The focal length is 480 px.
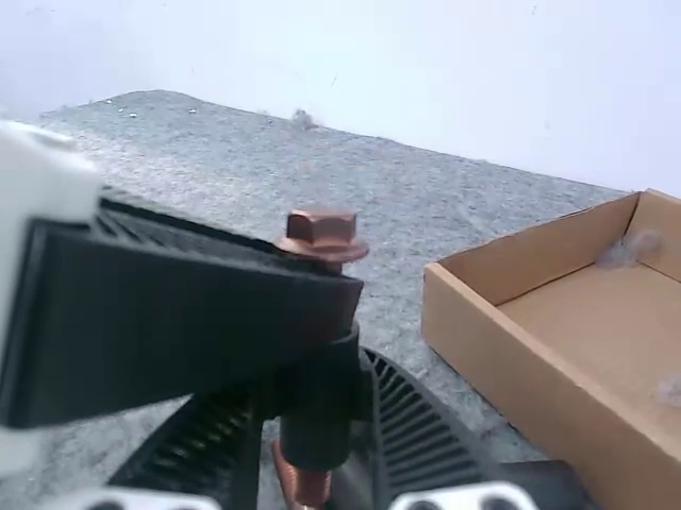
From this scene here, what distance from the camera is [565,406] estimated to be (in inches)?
6.01

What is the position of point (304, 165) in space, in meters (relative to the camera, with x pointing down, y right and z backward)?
(-0.080, -0.041, -0.425)

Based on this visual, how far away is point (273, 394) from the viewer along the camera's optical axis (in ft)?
0.368

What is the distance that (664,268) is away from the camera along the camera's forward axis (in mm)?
265

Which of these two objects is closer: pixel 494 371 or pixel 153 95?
pixel 494 371

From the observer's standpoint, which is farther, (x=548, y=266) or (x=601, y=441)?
(x=548, y=266)

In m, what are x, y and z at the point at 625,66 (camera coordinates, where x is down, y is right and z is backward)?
(-0.140, 0.202, -0.355)

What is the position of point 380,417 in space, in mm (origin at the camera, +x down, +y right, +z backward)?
(32, 6, -96)

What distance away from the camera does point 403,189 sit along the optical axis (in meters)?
0.380

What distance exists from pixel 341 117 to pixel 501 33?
18.3 centimetres

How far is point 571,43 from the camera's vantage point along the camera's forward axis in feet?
1.205

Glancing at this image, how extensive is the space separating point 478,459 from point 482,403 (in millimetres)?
116

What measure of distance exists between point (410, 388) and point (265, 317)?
0.039 m

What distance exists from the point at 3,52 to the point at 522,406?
1062 mm

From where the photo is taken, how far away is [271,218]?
330 millimetres

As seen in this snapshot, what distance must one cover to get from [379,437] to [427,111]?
409 millimetres

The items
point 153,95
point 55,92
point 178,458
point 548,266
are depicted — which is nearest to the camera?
point 178,458

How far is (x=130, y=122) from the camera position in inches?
20.60

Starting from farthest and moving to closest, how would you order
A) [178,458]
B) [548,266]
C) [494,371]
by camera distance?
[548,266] → [494,371] → [178,458]

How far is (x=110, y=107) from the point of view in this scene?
57.6 centimetres

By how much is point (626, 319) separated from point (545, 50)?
242mm

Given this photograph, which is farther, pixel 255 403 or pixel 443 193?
pixel 443 193

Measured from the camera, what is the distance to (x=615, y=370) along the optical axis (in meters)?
0.206
